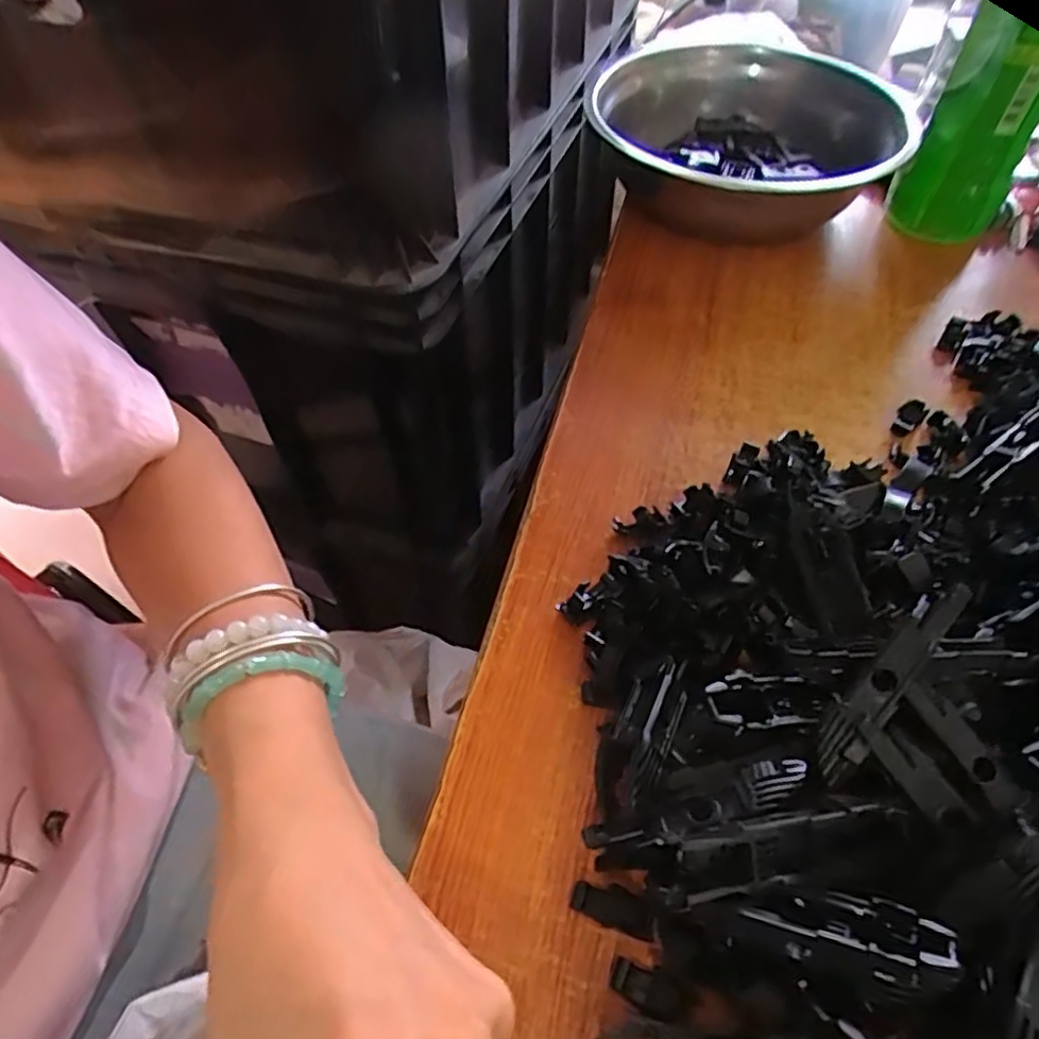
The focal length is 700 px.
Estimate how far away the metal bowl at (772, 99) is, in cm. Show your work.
Endpoints: (591, 128), (922, 128)
Real size: about 22.0 cm
Size in the image = 922 - 591 = 331 px
Distance = focal length * real size / size in the image = 700 * 22.0 / 331 = 46.5 cm
